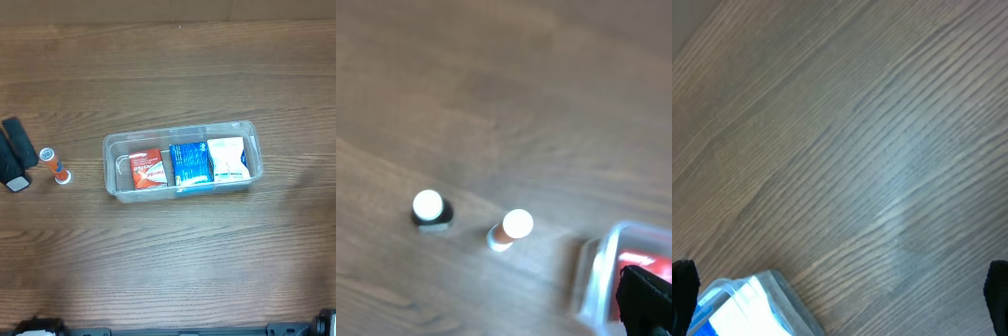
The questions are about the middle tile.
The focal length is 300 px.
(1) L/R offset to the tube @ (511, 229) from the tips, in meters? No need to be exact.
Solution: Right: 0.04 meters.
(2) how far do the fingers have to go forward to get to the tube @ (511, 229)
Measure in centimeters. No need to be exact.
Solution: 17 centimeters.
